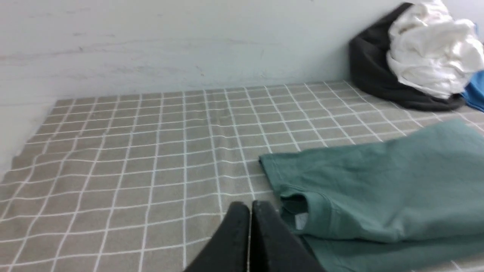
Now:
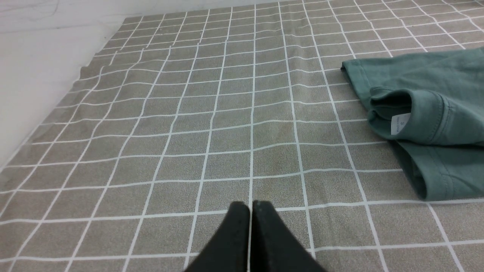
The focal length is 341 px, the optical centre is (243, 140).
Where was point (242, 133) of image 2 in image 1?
[176, 227]
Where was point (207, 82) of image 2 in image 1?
[141, 172]
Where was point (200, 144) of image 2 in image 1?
[136, 240]
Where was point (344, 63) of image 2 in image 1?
[260, 157]
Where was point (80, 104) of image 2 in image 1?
[13, 199]
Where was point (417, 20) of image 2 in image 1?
[317, 113]
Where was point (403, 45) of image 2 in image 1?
[307, 137]
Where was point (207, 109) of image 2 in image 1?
[142, 202]
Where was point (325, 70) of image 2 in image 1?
[246, 161]
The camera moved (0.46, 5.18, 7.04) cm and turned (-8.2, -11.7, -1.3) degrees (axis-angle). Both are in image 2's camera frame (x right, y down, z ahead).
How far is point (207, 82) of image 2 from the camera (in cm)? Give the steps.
Match in image 1: (141, 172)
Lens distortion: small
Without the rotation = (141, 172) rotated by (8.2, 11.7, 1.3) degrees = (214, 121)
Shift in y = 121 − 82 = 39 px
Pixels from centre = 121 − 140 = -19 px
Depth = (focal length × move down − pixels from centre × move ahead) ÷ shift = (341 × 5.18 − (-19) × 7.04) ÷ 39 = (1766.38 − (-133.76)) ÷ 39 = 1900.14 ÷ 39 = 48.7 cm
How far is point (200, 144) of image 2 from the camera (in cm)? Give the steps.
Match in image 1: (136, 240)
Lens distortion: small
Without the rotation = (136, 240) rotated by (8.2, 11.7, 1.3) degrees = (209, 184)
Shift in y = 184 − 144 = 40 px
Pixels from centre = 184 − 140 = 44 px
Depth = (focal length × move down − pixels from centre × move ahead) ÷ shift = (341 × 5.18 − 44 × 7.04) ÷ 40 = (1766.38 − 309.76) ÷ 40 = 1456.62 ÷ 40 = 36.4 cm
